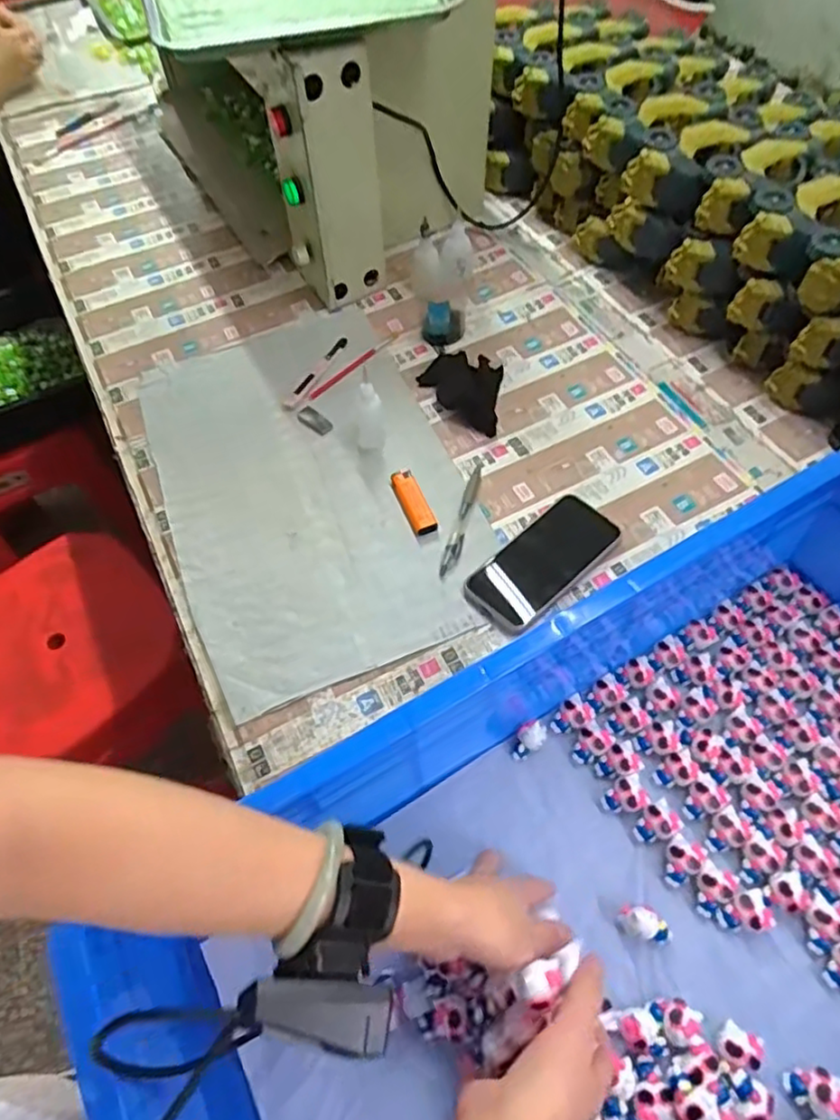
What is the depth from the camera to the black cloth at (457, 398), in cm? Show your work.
Edges: (416, 378), (497, 421)
Actual size parallel to the image plane ≈ 11.0 cm
Size in the image = √((497 − 416)² + (421 − 378)²) = 92 px
Focal length ≈ 650 px
Distance from the camera = focal length × actual size ÷ size in the image = 650 × 11.0 ÷ 92 = 77.7 cm
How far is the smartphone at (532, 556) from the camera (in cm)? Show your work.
Edges: (483, 616), (597, 511)
Actual size parallel to the image plane ≈ 15.4 cm
Size in the image = √((597 − 483)² + (616 − 511)²) = 155 px
Distance from the camera = focal length × actual size ÷ size in the image = 650 × 15.4 ÷ 155 = 64.6 cm
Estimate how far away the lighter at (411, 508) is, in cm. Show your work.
Edges: (397, 471), (430, 534)
Actual size parallel to the image plane ≈ 7.5 cm
Size in the image = √((430 − 397)² + (534 − 471)²) = 71 px
Distance from the camera = focal length × actual size ÷ size in the image = 650 × 7.5 ÷ 71 = 68.7 cm
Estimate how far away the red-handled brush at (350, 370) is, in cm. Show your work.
Edges: (305, 401), (394, 336)
Actual size parallel to the image plane ≈ 13.6 cm
Size in the image = √((394 − 305)² + (401 − 336)²) = 110 px
Distance from the camera = focal length × actual size ÷ size in the image = 650 × 13.6 ÷ 110 = 80.4 cm
